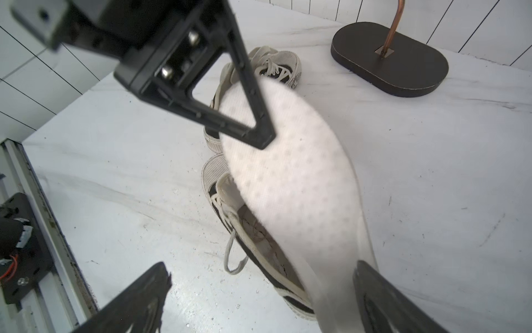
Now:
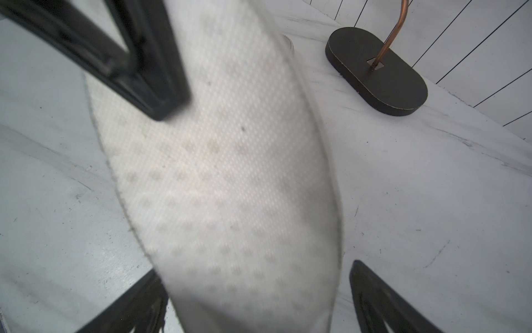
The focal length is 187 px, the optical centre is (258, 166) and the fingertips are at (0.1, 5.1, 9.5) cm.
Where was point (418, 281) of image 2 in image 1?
[474, 262]
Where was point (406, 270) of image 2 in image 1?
[457, 252]
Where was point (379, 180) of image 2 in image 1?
[409, 165]
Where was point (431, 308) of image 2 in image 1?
[494, 288]
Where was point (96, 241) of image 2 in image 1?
[163, 259]
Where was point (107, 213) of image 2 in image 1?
[168, 236]
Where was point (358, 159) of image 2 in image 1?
[383, 148]
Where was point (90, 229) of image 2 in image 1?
[158, 251]
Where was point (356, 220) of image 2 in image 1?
[391, 209]
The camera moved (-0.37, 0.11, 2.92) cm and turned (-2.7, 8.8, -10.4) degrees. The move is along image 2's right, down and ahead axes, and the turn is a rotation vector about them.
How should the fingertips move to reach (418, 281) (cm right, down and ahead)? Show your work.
In image 1: (474, 262)
Lens distortion: small
Without the rotation = (474, 262) rotated by (2.7, -8.8, 10.4) degrees = (397, 268)
Parallax in x = 397 − 418 = -21 px
Pixels from centre = 397 − 258 = 139 px
Depth = (focal length × move right − pixels from centre × move ahead) ÷ parallax = (187 × (-0.37) − 139 × 2.92) ÷ (-21) = (-69.19 − 405.88) ÷ (-21) = -475.07 ÷ (-21) = 22.6 cm
Right of the camera ≈ 19.5 cm
Down from the camera ≈ 13.1 cm
From the fingertips = (right, down, depth) − fingertips = (19.5, 13.1, 22.6) − (0.1, 5.1, 9.5) = (19.4, 8.0, 13.1) cm
Would the fingertips close on that exact spot? no
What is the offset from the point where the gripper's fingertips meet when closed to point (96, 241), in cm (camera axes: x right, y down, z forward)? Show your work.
In image 1: (163, 259)
Lens distortion: small, but non-square pixels can throw off triangulation
Estimated depth ≈ 22.5 cm
Right of the camera ≈ -19.7 cm
Down from the camera ≈ 8.4 cm
From the fingertips = (right, down, depth) − fingertips = (-19.7, 8.4, 22.5) − (0.1, 5.1, 9.5) = (-19.8, 3.3, 13.0) cm
Would the fingertips close on that exact spot? no
